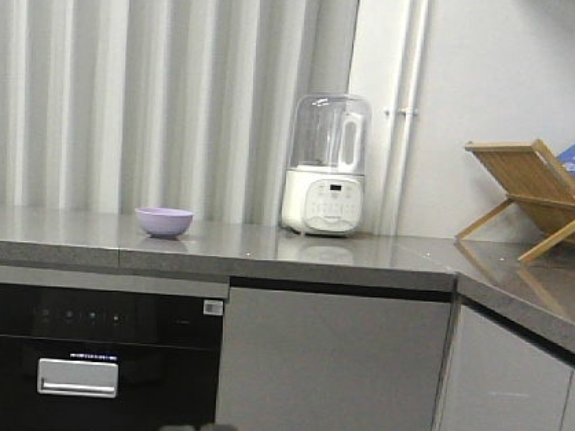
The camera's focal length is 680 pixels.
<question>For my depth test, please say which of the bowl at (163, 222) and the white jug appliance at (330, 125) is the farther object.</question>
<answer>white jug appliance</answer>
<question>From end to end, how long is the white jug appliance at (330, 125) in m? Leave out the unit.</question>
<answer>0.36</answer>
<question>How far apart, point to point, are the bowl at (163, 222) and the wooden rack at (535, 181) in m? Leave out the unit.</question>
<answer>0.91</answer>
